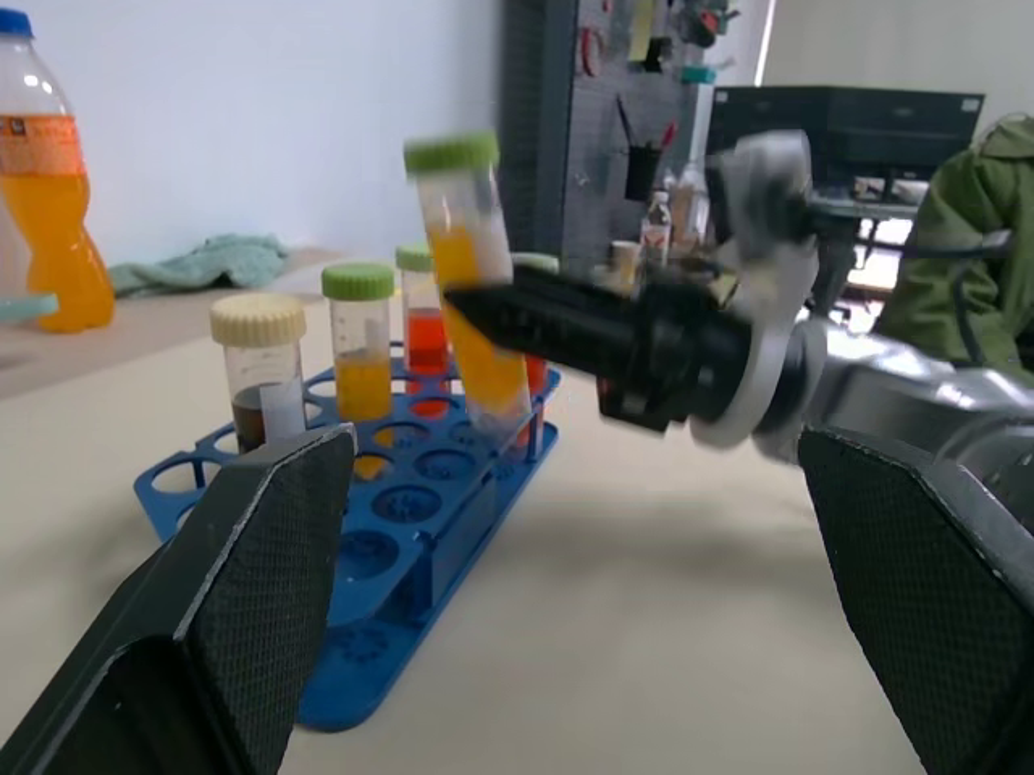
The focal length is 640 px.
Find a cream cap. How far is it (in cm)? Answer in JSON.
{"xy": [249, 318], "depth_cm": 23.1}
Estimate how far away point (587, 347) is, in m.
0.250
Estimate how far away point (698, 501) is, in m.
0.345
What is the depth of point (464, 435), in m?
0.314
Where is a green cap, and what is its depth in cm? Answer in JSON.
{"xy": [346, 281], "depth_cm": 29.1}
